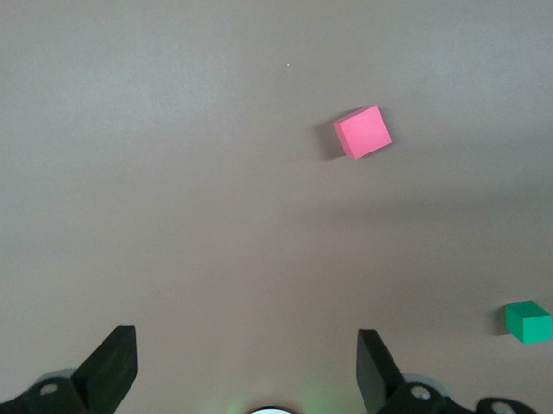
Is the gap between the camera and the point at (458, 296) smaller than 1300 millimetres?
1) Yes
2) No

1

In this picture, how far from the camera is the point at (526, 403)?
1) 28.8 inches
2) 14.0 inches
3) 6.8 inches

1

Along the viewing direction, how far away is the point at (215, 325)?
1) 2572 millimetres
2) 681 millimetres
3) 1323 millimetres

2

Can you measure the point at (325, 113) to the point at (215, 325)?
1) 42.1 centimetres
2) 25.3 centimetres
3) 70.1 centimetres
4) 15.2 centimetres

1

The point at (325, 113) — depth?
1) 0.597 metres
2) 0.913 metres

1

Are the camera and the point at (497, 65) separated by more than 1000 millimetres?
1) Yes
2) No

2

